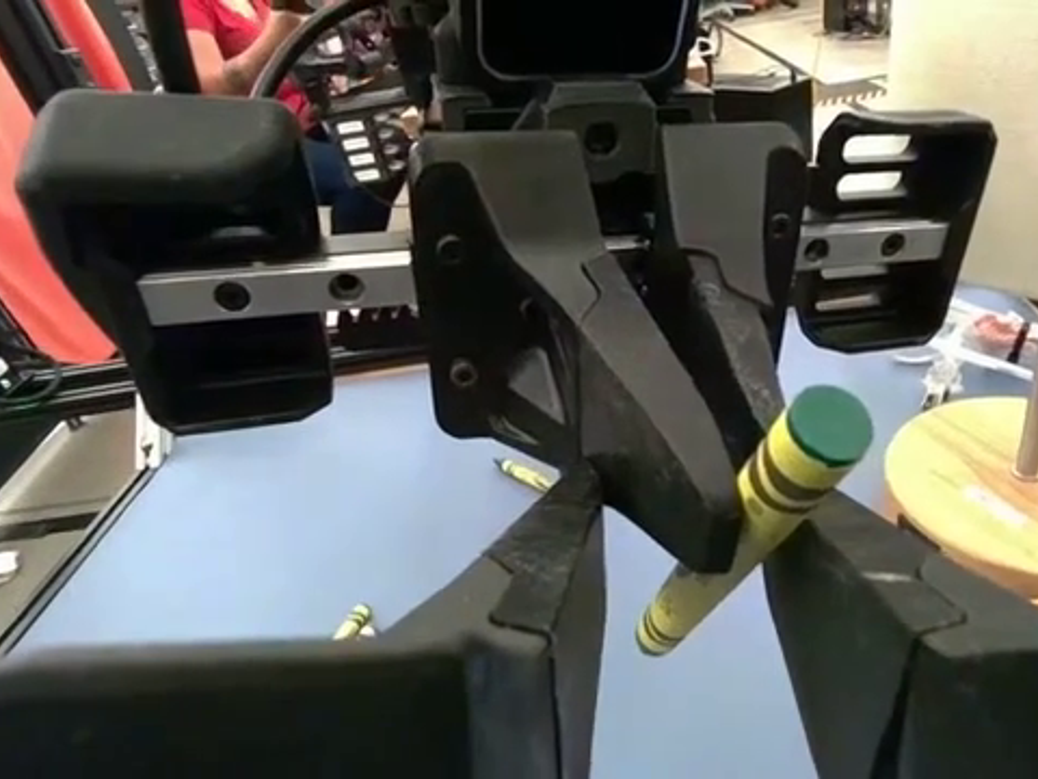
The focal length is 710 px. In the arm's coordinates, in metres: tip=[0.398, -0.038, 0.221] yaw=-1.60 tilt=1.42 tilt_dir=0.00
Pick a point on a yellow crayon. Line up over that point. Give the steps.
Yellow crayon: at (812, 451)
Where the gripper would land: (680, 505)
Error right in the image ≈ 0.014 m
Error up in the image ≈ -0.029 m (measured in the arm's xy plane; from this camera angle, the point appears above the landing spot)
Image right, in the arm's axes = (cos(yaw), sin(yaw)) = (cos(-1.60), sin(-1.60)) = (-0.029, -1.000)
Image up, in the arm's axes = (-sin(yaw), cos(yaw)) = (1.000, -0.029)
Move = error right × image right + error up × image up = 0.014 × (-0.029, -1.000) + (-0.029) × (1.000, -0.029) = (-0.029, -0.013) m
Goal = tip + move = (0.398, -0.038) + (-0.029, -0.013) = (0.369, -0.051) m
Distance to move = √((-0.029)² + (-0.013)²) = 0.032 m
Lined up before the move (within 0.02 m)? 0.032 ≥ 0.02, so no
